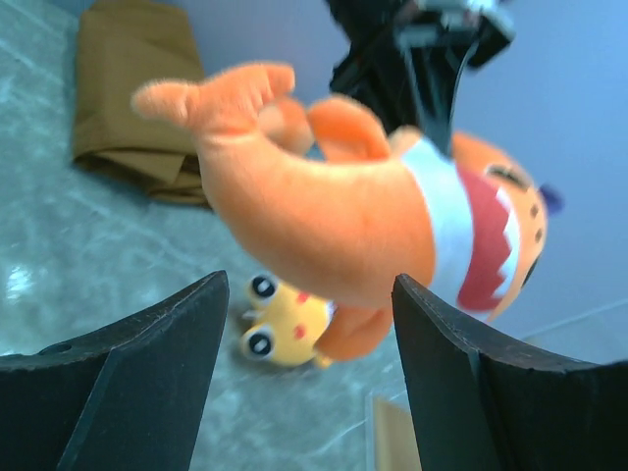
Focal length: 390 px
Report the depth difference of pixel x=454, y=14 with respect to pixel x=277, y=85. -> The front-to-back separation from pixel x=277, y=85 back to pixel x=454, y=14 is 79mm.
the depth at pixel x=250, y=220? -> From where the picture was taken, pixel x=250, y=220 is about 153mm away.
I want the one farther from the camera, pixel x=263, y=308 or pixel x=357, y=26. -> Of the two, pixel x=263, y=308 and pixel x=357, y=26, the farther is pixel x=263, y=308.
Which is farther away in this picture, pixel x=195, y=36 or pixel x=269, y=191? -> Out of pixel x=195, y=36 and pixel x=269, y=191, the one further from the camera is pixel x=195, y=36.
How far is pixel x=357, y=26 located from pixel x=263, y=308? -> The estimated distance from pixel x=263, y=308 to pixel x=357, y=26 is 312mm.
